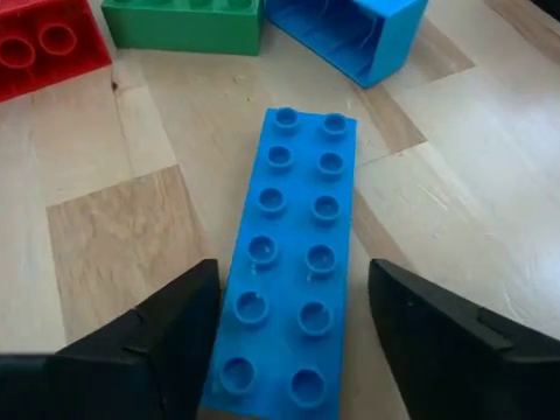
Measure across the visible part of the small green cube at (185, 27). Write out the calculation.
Physical size ≈ 6.3 cm
Opposite edges: (109, 27), (261, 27)
Size in the image = 261 - 109 = 152 px
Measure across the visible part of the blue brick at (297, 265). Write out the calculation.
Physical size ≈ 3.0 cm
Opposite edges: (234, 258), (347, 271)
Size in the image = sqrt((347 - 234)^2 + (271 - 258)^2) = 114 px
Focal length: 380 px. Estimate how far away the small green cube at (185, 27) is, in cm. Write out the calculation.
Depth = focal length * physical size / size in the image = 380 * 6.3 / 152 = 15.8 cm
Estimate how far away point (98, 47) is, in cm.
15.2
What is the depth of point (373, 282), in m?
0.101
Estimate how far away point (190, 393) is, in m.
0.078
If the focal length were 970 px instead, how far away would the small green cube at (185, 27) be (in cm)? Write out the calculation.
Depth = focal length * physical size / size in the image = 970 * 6.3 / 152 = 40.2 cm
